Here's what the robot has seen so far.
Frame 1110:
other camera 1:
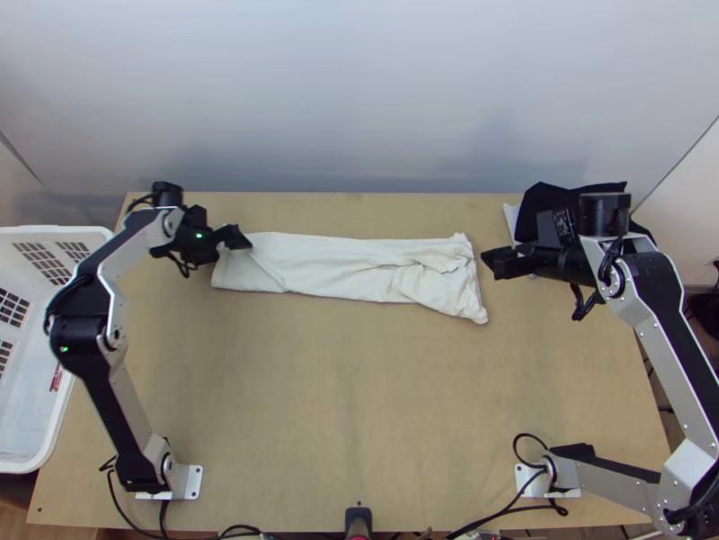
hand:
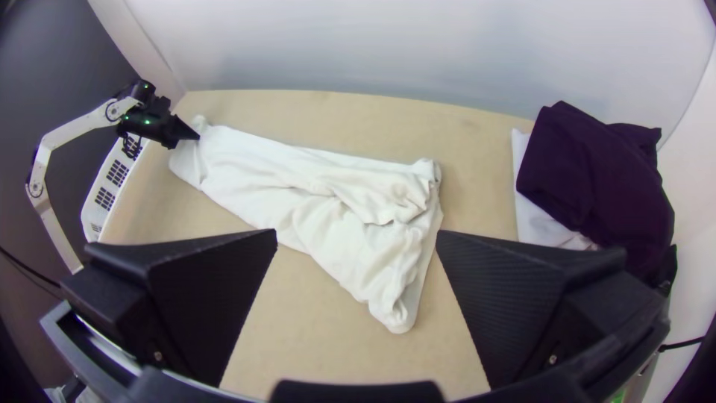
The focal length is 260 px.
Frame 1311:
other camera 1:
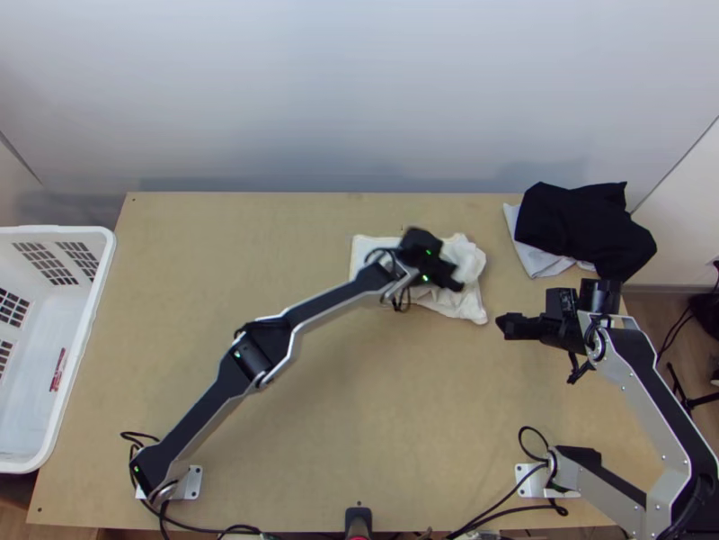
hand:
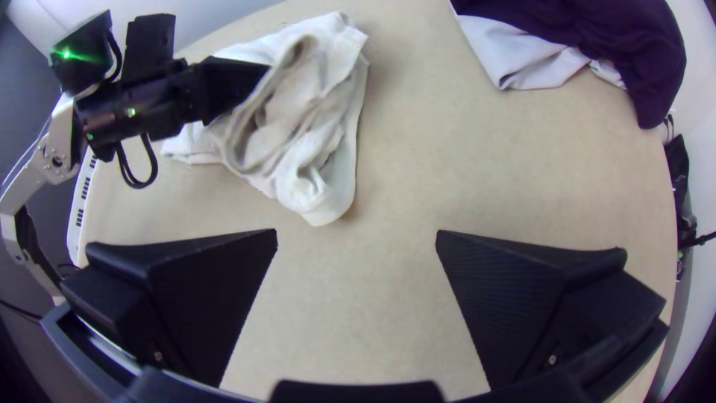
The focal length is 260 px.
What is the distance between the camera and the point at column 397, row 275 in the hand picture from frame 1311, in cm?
16.8
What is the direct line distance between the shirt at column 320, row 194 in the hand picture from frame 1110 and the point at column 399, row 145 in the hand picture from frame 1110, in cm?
14.9
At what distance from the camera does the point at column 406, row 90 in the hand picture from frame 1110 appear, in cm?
60.2
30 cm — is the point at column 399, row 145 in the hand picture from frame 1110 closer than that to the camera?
no
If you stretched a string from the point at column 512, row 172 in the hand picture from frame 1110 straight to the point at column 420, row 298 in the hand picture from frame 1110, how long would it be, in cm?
22.8
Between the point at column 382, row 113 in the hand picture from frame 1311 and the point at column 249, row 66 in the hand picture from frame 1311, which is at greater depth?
point at column 382, row 113 in the hand picture from frame 1311
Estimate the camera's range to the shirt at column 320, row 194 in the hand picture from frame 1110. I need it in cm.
36.6
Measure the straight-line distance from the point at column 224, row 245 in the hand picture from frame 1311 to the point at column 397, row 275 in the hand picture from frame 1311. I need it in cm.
13.2
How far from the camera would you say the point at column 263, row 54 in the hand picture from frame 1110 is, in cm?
66.2
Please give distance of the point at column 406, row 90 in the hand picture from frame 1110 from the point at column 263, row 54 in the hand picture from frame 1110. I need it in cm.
42.7
